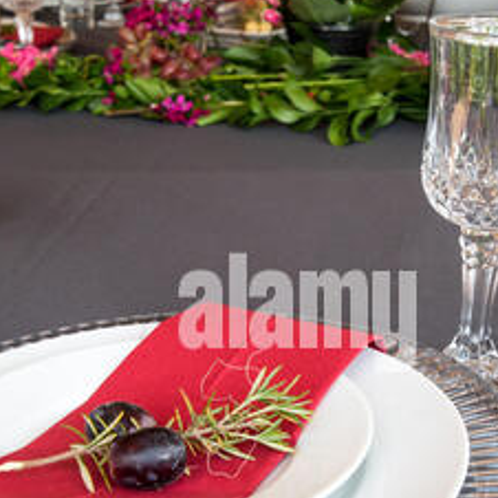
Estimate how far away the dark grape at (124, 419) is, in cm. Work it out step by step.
Edge pixels: (85, 431), (153, 418)
Real size ≈ 3.4 cm
Size in the image = sqrt((153 - 85)^2 + (431 - 418)^2) = 69 px
Focal length ≈ 970 px
Distance from the camera = focal length * real size / size in the image = 970 * 3.4 / 69 = 47.8 cm
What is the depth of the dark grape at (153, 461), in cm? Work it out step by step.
Edge pixels: (108, 457), (188, 457)
Real size ≈ 3.6 cm
Size in the image = 188 - 108 = 80 px
Distance from the camera = focal length * real size / size in the image = 970 * 3.6 / 80 = 43.6 cm
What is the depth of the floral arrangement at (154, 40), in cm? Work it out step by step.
Edge pixels: (107, 58), (216, 59)
Real size ≈ 14.8 cm
Size in the image = sqrt((216 - 107)^2 + (59 - 58)^2) = 109 px
Distance from the camera = focal length * real size / size in the image = 970 * 14.8 / 109 = 131.7 cm
